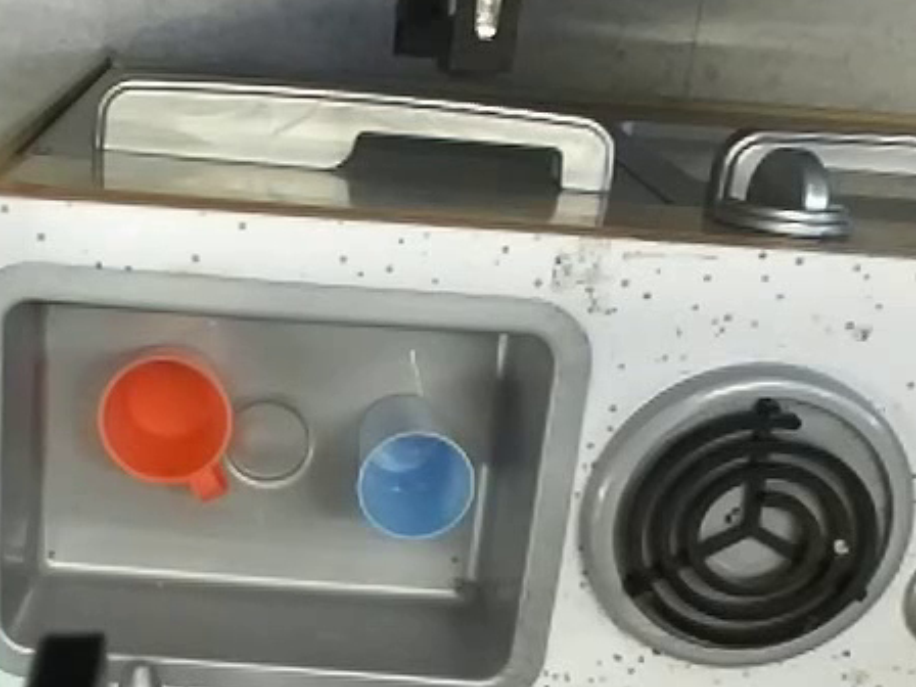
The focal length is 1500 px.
Input: So how far away from us is the blue cup in this picture?
Output: Approximately 63.5 centimetres.
Input: How wide does the hand have to open to take the red-orange mug?
Output: Maybe 5.8 centimetres.
Input: How much is the distance from the blue cup at (414, 481) to the grey sink at (548, 487)?
Output: I'd say 5.6 centimetres.
Input: Quick one: depth of the red-orange mug?
Output: 65.7 centimetres, roughly.
